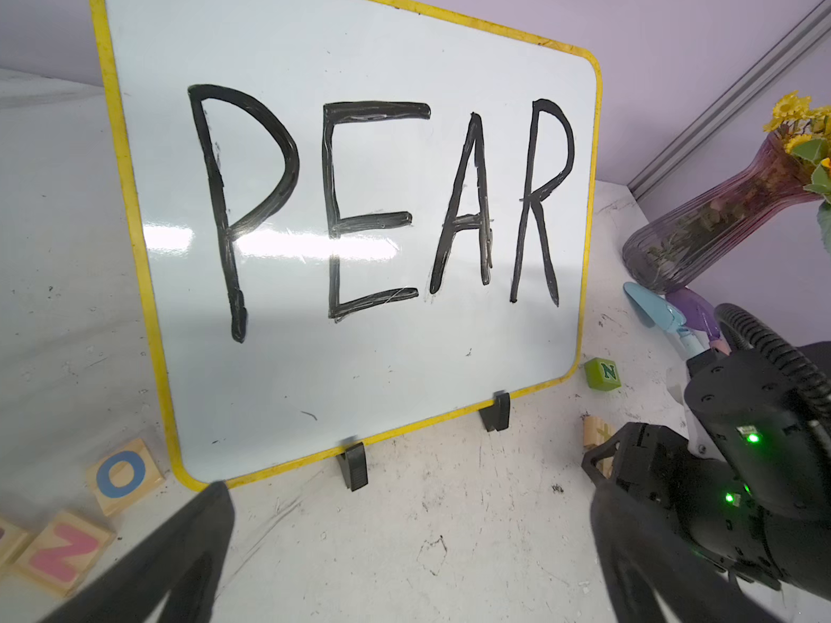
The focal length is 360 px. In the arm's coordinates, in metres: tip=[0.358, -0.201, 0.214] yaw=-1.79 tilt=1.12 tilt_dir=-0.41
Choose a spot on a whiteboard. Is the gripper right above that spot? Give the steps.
Whiteboard: pixel (357, 208)
Where the gripper would land: (312, 545)
Offset right in the image ≈ -0.017 m (measured parallel to the ground, though from here the point appears right of the landing spot)
Offset up in the image ≈ 0.168 m
Image right, in the arm's axes = (cos(yaw), sin(yaw)) = (cos(-1.79), sin(-1.79)) = (-0.217, -0.976)
Image up, in the arm's axes = (-sin(yaw), cos(yaw)) = (0.976, -0.217)
Move = offset right × image right + offset up × image up = -0.017 × (-0.217, -0.976) + 0.168 × (0.976, -0.217) = (0.168, -0.020) m
Goal = tip + move = (0.358, -0.201) + (0.168, -0.020) = (0.526, -0.221) m
Length of the move = √(0.168² + (-0.020)²) = 0.169 m
Lined up (within 0.02 m)? 0.169 ≥ 0.02, so no
